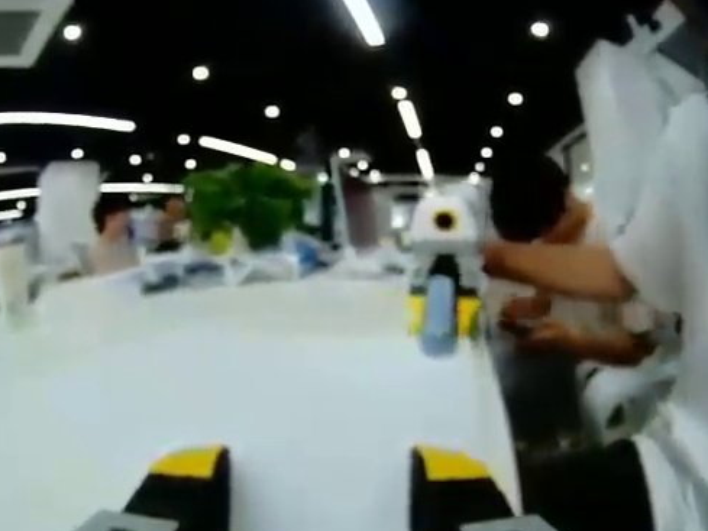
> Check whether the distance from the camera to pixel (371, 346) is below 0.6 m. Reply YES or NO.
YES.
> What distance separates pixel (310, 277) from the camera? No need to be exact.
The depth is 0.6 m.
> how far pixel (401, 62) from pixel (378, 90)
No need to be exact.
Close to 0.7 m.
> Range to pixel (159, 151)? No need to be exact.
Maybe 4.7 m.
